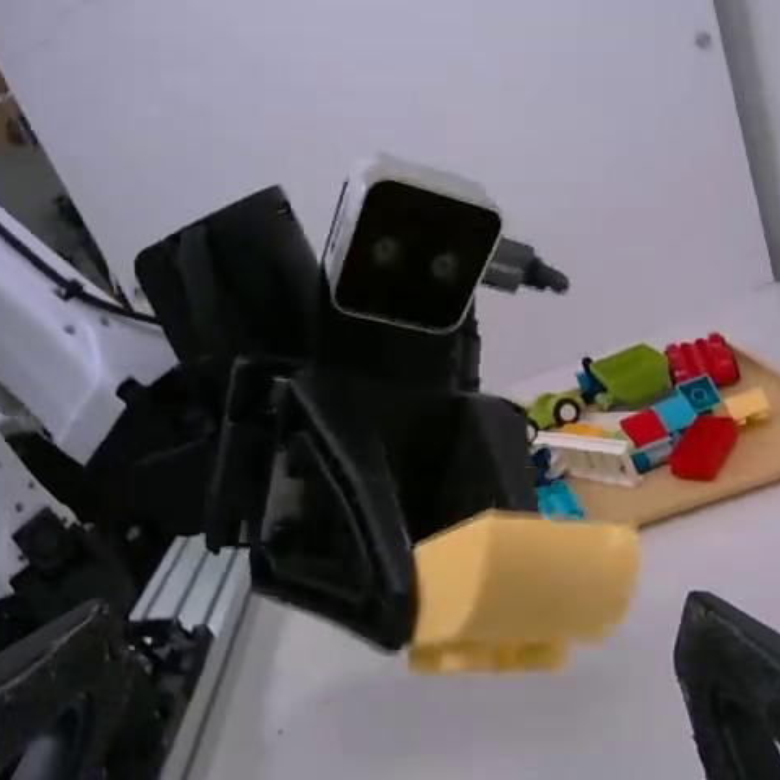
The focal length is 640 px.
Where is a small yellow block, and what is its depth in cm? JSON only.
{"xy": [746, 407], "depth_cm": 53.5}
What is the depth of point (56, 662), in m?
0.077
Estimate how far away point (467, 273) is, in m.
0.189
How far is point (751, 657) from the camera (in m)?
0.074
